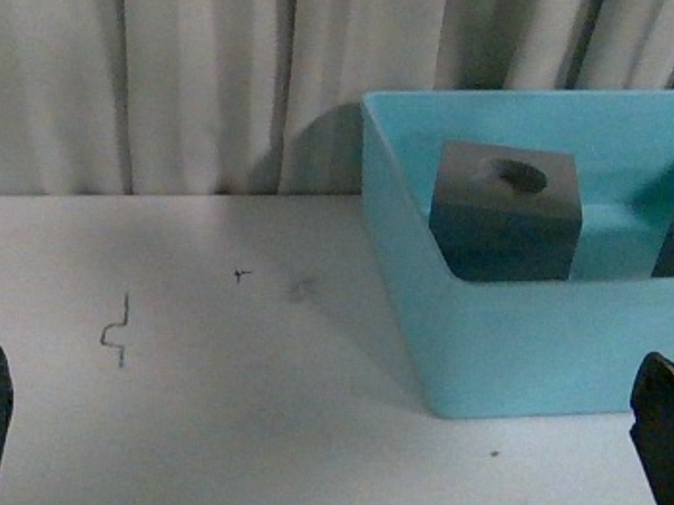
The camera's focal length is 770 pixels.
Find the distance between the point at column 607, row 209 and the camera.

About 0.655 meters from the camera.

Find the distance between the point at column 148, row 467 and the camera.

About 0.400 meters from the camera.

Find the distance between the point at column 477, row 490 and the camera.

About 0.411 meters from the camera.

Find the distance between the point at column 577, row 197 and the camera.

About 0.493 meters from the camera.

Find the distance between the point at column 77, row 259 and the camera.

About 0.537 meters from the camera.

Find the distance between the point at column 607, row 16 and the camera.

About 0.578 meters from the camera.

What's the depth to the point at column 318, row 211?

Depth: 0.618 meters.

